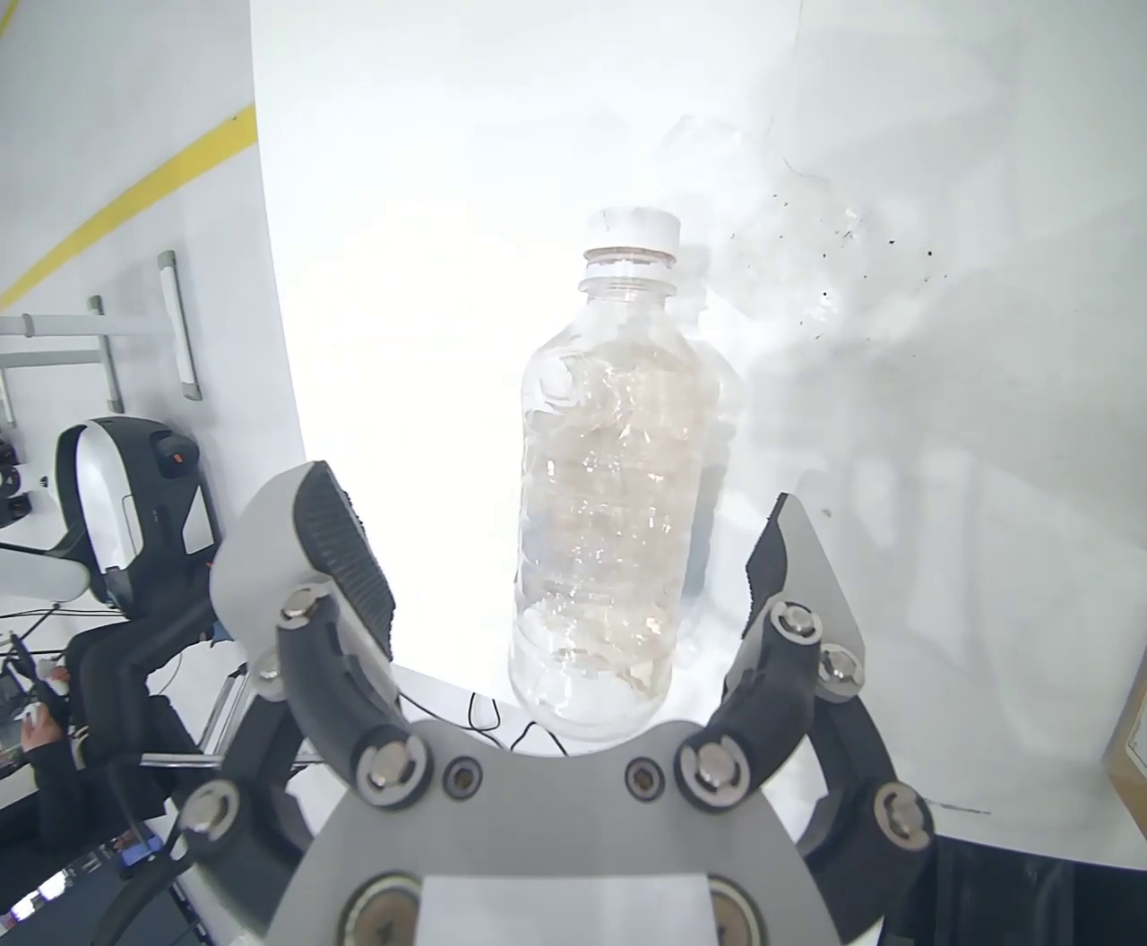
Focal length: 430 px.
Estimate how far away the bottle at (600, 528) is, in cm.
14.6
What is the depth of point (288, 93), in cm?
21.9
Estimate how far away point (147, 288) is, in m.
1.395
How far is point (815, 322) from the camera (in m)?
0.146
